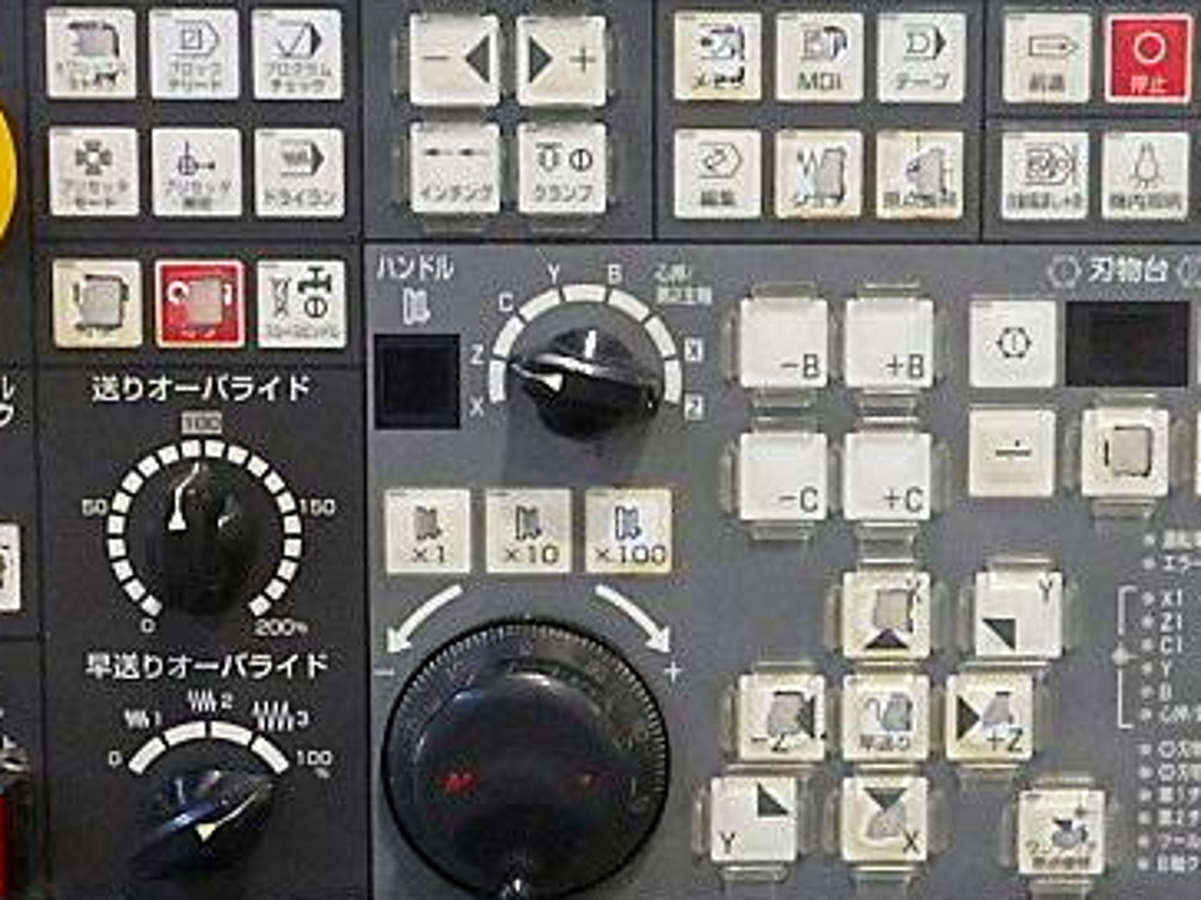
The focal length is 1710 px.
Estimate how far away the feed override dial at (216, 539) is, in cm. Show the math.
Edges: (104, 528), (303, 528)
Physical span ≈ 4.3 cm
Span in the image = 303 − 104 = 199 px
Depth = focal length × physical span / span in the image = 1710 × 4.3 / 199 = 36.9 cm
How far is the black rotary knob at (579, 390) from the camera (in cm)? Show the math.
Edges: (520, 380), (661, 381)
Physical span ≈ 3.0 cm
Span in the image = √((661 − 520)² + (381 − 380)²) = 141 px
Depth = focal length × physical span / span in the image = 1710 × 3.0 / 141 = 36.4 cm
